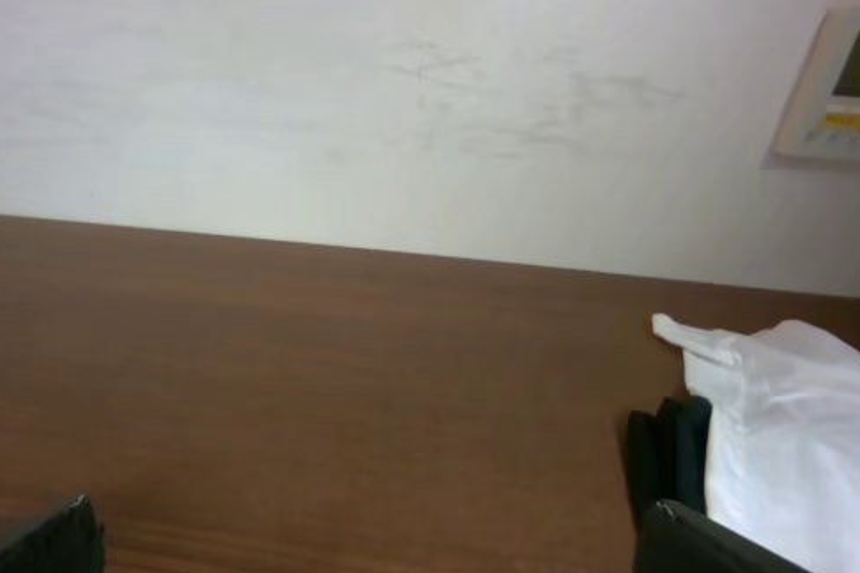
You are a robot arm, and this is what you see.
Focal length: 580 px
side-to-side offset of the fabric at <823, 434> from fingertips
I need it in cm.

It comes to 28.0cm right.

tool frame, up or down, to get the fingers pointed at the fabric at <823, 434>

Move down.

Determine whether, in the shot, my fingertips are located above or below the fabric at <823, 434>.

The fingertips appear below the fabric at <823, 434> in the shot.

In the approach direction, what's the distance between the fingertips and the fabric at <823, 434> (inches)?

8.6in ahead.

